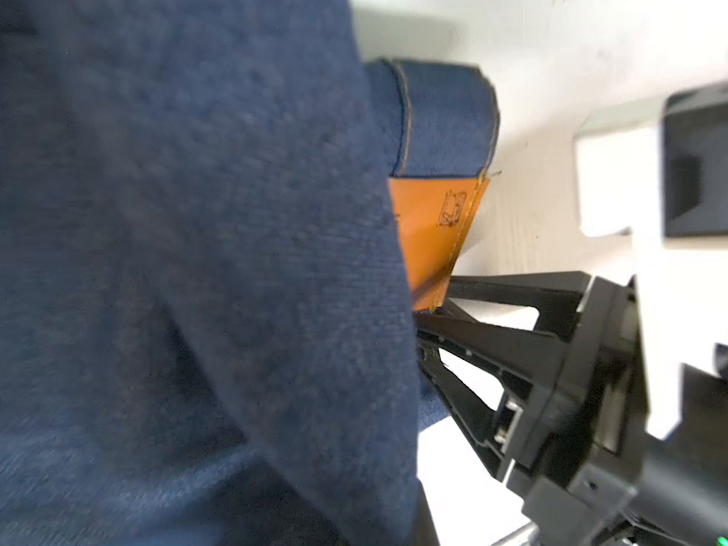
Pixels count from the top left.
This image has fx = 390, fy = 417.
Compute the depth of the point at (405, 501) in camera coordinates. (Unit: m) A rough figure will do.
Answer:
Approx. 0.08 m.
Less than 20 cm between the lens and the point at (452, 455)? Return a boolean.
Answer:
False
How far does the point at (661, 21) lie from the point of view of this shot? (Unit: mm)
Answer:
Approx. 199 mm.
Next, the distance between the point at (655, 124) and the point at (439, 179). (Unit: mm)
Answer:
Approx. 70 mm.
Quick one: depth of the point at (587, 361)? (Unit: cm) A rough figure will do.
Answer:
Approx. 13 cm.
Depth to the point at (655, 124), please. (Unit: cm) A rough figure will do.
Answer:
Approx. 8 cm.
